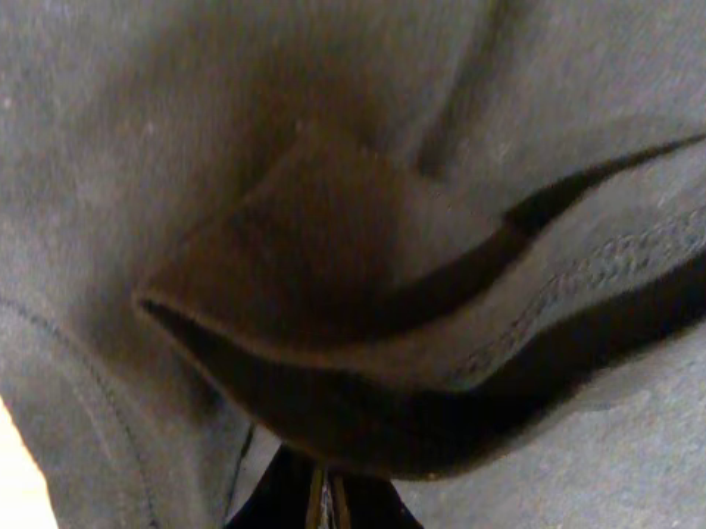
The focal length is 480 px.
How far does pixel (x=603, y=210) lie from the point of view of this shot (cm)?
Roughly 8.8 centimetres from the viewpoint.
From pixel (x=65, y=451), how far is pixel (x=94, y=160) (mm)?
Just about 70 millimetres.
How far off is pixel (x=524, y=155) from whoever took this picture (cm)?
The camera is 8.5 centimetres from pixel (x=524, y=155).
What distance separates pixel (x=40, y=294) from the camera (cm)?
It's 9.0 centimetres away.
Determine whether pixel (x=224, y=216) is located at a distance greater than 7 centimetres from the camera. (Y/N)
Y
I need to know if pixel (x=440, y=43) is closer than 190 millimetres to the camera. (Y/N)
Y
